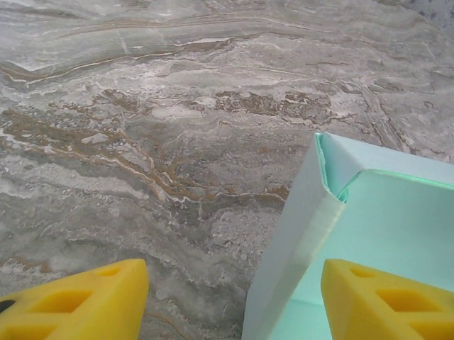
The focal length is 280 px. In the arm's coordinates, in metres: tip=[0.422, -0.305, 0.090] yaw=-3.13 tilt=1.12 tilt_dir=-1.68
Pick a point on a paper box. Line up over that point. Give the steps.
Paper box: at (367, 205)
Where the gripper would land: (203, 314)
Error right in the image ≈ 0.056 m
Error up in the image ≈ 0.031 m
Image right, in the arm's axes = (cos(yaw), sin(yaw)) = (cos(-3.13), sin(-3.13)) = (-1.000, -0.012)
Image up, in the arm's axes = (-sin(yaw), cos(yaw)) = (0.012, -1.000)
Move = error right × image right + error up × image up = 0.056 × (-1.000, -0.012) + 0.031 × (0.012, -1.000) = (-0.056, -0.032) m
New position = tip + move = (0.422, -0.305) + (-0.056, -0.032) = (0.366, -0.337) m
Distance to move = √((-0.056)² + (-0.032)²) = 0.064 m
Already lined up (within 0.02 m)? 0.064 ≥ 0.02, so no
